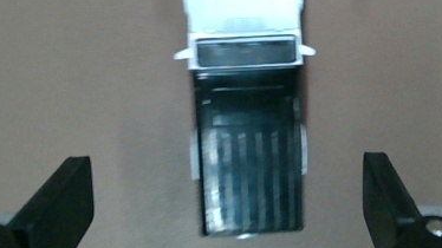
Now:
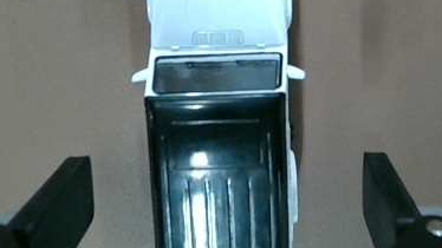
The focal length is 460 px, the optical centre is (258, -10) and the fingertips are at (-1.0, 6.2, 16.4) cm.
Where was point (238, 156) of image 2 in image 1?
[264, 115]
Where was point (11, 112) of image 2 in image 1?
[62, 91]
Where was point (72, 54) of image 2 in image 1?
[114, 40]
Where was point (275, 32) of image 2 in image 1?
[291, 18]
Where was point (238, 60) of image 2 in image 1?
[261, 41]
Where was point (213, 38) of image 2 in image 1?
[240, 24]
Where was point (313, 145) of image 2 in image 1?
[316, 115]
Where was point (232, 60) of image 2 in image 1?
[256, 41]
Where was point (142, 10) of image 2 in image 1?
[175, 1]
